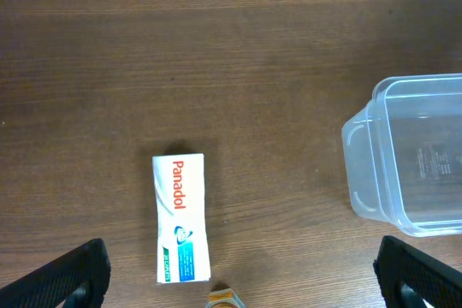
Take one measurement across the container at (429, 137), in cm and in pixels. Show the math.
True span ≈ 13.4 cm
Edges: (428, 75), (436, 234)
Apparent span = sqrt((436 - 428)^2 + (234 - 75)^2) = 159 px
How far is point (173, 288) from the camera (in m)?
0.282
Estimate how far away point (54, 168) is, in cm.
29.4
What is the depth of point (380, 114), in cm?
23.3
